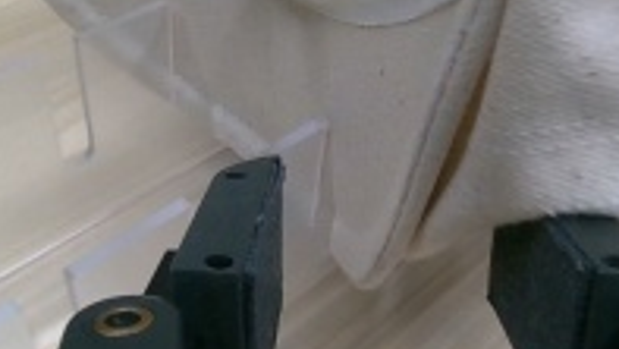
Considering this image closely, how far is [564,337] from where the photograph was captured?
0.273 ft

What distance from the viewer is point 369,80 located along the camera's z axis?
139 mm

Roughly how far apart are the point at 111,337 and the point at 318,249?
0.13m

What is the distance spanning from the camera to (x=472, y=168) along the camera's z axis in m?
0.10

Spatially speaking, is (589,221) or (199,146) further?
(199,146)

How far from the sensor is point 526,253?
0.319ft

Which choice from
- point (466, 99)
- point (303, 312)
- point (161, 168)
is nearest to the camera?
point (466, 99)

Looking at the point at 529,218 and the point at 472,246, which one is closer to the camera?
the point at 529,218

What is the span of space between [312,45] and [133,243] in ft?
0.19

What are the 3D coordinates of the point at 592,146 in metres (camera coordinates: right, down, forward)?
(0.042, -0.004, 0.098)

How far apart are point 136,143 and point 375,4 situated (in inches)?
4.58

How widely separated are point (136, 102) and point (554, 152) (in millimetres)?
146

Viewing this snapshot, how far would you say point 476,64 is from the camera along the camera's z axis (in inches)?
4.10

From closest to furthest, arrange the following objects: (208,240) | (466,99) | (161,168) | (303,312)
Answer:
(208,240), (466,99), (303,312), (161,168)

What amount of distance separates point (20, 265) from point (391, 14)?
0.14 meters

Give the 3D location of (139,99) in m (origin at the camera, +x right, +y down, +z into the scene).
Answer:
(-0.050, -0.022, 0.208)

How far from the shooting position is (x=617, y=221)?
0.09m

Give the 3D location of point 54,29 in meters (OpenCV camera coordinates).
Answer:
(-0.105, -0.059, 0.292)

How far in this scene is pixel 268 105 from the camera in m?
0.18

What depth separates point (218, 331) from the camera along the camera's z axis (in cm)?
8.1

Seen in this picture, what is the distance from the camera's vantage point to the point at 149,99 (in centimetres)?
21.2

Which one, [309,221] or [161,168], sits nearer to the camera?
[309,221]
